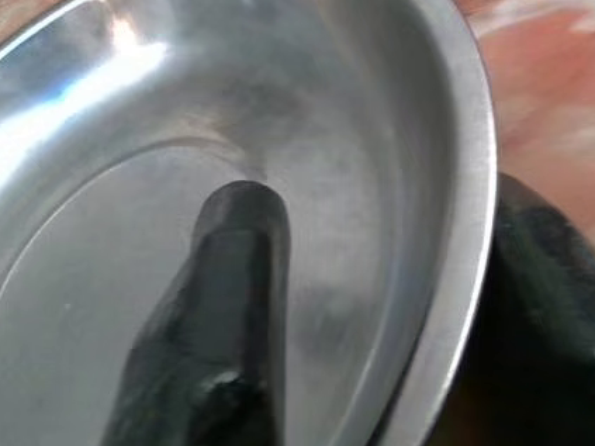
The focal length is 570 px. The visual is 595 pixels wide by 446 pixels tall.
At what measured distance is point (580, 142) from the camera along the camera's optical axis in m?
0.106

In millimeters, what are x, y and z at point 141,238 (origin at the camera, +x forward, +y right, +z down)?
(162, -44, 5)

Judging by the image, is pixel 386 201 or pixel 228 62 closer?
pixel 386 201

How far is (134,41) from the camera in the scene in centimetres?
18.3

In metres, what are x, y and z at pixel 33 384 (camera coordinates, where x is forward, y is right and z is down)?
(0.151, -0.070, 0.043)

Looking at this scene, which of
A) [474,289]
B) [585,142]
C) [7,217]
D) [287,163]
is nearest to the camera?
[474,289]

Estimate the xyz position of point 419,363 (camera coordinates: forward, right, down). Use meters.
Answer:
(0.065, 0.014, 0.016)

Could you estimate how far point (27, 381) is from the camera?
0.500 ft

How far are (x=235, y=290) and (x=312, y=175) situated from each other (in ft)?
0.233

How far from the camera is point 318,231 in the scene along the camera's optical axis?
125 millimetres

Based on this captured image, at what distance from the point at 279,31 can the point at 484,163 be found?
8.9cm

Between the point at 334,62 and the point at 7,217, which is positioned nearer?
the point at 334,62

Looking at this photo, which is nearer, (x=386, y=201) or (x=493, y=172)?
(x=493, y=172)

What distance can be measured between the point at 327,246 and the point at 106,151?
0.098 meters

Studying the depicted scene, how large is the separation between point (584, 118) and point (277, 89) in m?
0.075

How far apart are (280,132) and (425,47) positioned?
0.055 metres

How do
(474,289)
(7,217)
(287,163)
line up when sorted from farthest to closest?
(7,217)
(287,163)
(474,289)

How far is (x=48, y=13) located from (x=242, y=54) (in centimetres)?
8.3

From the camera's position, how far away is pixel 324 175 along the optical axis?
0.132 meters

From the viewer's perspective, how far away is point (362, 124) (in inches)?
4.95

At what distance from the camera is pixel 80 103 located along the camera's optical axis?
0.190m

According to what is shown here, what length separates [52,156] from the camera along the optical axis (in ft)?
0.630

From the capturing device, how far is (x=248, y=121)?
0.156m
